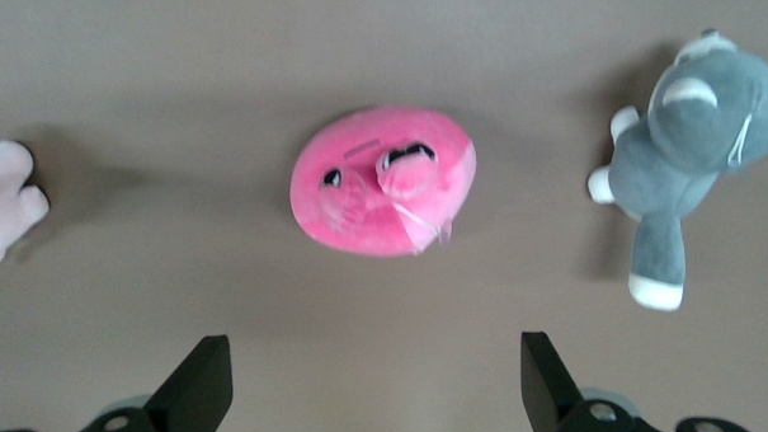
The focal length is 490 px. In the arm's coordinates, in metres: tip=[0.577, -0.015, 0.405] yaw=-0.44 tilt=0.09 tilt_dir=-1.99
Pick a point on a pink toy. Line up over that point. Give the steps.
Pink toy: pixel (382, 179)
Going straight down, the gripper lands at: (391, 180)
Offset right in the image ≈ -0.007 m
Offset up in the image ≈ 0.000 m
Image right, in the arm's axes = (cos(yaw), sin(yaw)) = (cos(-0.44), sin(-0.44)) = (0.905, -0.426)
Image up, in the arm's axes = (-sin(yaw), cos(yaw)) = (0.426, 0.905)
Move = offset right × image right + offset up × image up = -0.007 × (0.905, -0.426) + 0.000 × (0.426, 0.905) = (-0.006, 0.003) m
Goal = tip + move = (0.577, -0.015) + (-0.006, 0.003) = (0.571, -0.012) m
Distance to move = √((-0.006)² + 0.003²) = 0.007 m
Lined up to begin with (within 0.02 m)? 0.007 < 0.02, so yes
